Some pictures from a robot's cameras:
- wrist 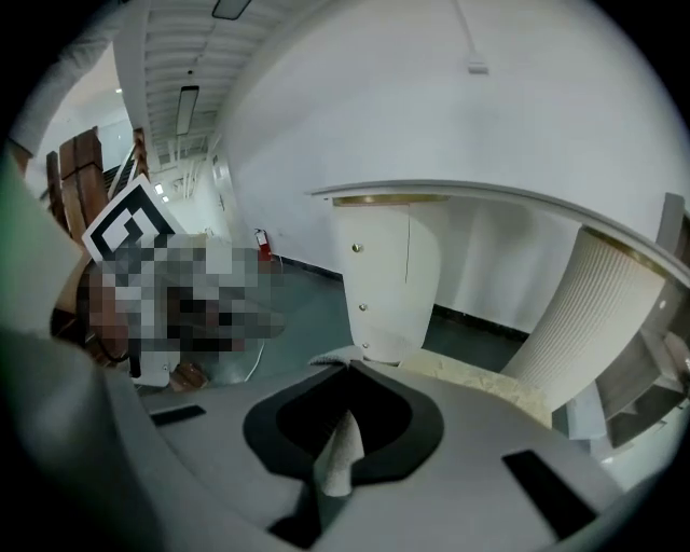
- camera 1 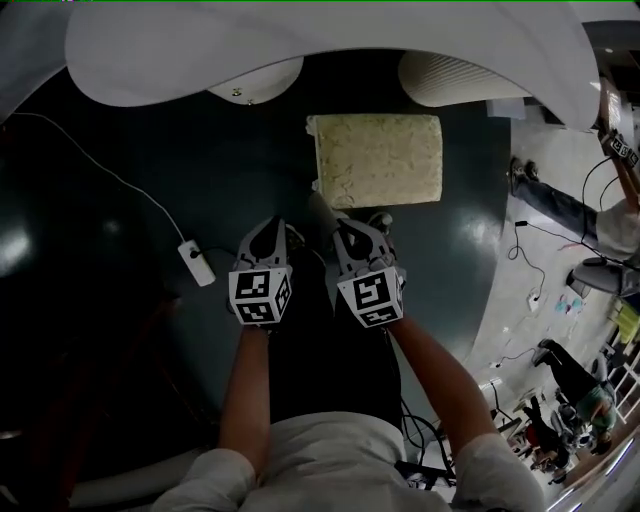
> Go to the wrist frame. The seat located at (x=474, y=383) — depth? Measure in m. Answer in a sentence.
From the lens, the seat located at (x=474, y=383) is about 0.230 m away.
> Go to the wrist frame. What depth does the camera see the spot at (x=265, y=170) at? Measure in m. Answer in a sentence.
The spot at (x=265, y=170) lies at roughly 1.348 m from the camera.
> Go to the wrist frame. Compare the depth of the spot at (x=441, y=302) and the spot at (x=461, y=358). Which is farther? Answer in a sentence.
Of the two, the spot at (x=441, y=302) and the spot at (x=461, y=358), the farther is the spot at (x=441, y=302).
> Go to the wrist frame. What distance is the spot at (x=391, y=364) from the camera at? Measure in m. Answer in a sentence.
Measured from the camera, the spot at (x=391, y=364) is 0.704 m away.
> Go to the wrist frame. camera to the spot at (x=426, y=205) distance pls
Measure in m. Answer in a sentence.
From the lens, the spot at (x=426, y=205) is about 0.359 m away.
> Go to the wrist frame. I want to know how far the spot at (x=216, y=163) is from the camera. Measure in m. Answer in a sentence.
The spot at (x=216, y=163) appears at a camera distance of 2.094 m.
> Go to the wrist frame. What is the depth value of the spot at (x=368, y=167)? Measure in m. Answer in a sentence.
From where the picture was taken, the spot at (x=368, y=167) is about 0.792 m away.
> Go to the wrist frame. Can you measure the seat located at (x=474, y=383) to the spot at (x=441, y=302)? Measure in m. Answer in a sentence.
The 3D distance between the seat located at (x=474, y=383) and the spot at (x=441, y=302) comes to 0.737 m.
